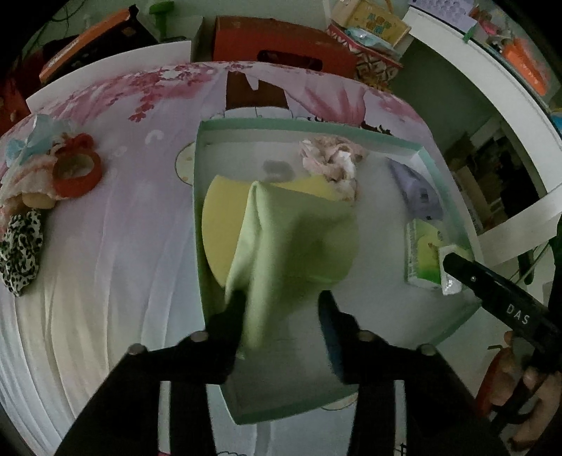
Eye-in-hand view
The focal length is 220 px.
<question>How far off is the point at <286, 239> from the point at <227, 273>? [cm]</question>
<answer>Around 4.2 cm.</answer>
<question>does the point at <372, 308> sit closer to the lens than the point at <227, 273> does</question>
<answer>no</answer>
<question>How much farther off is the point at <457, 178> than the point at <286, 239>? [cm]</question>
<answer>Estimated 30.9 cm.</answer>
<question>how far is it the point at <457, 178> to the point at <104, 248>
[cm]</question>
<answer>That's roughly 69.5 cm.</answer>
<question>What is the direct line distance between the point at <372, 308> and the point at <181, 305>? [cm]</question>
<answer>That's roughly 14.9 cm.</answer>
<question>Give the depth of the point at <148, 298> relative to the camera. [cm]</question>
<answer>Maybe 12.8 cm.</answer>
